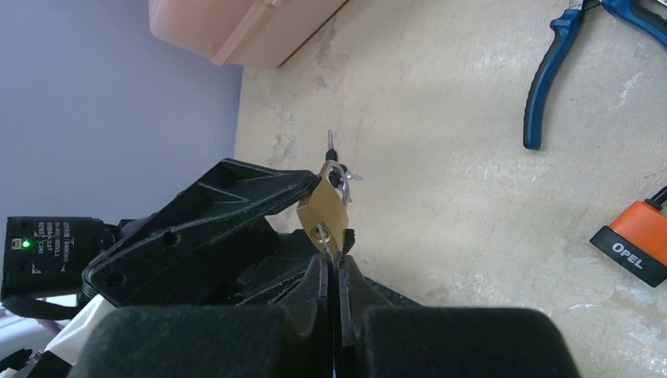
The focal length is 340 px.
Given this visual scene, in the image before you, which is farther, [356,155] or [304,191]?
[356,155]

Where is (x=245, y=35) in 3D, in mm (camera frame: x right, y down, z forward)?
(-135, -227, 489)

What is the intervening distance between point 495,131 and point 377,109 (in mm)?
161

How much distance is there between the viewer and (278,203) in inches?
6.89

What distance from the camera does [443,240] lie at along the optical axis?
14.37 inches

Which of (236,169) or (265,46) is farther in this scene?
(265,46)

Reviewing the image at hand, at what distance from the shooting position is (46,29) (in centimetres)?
54.9

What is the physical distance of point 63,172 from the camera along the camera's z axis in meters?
0.592

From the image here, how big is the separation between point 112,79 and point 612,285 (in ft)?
2.528

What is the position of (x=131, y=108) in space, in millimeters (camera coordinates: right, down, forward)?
(-395, -162, 643)

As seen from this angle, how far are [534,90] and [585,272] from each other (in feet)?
0.498

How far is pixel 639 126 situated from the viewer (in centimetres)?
24.7

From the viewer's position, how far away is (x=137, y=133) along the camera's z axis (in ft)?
2.155

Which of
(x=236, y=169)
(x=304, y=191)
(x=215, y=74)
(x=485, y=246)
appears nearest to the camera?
(x=304, y=191)

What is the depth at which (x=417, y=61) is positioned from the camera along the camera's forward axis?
395 millimetres

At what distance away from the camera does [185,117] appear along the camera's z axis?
2.327 feet

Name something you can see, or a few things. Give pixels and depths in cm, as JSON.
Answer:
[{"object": "key blade", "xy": [323, 239], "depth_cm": 17.4}, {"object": "padlock", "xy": [322, 209], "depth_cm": 17.5}]

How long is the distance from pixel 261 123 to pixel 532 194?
1.667 feet
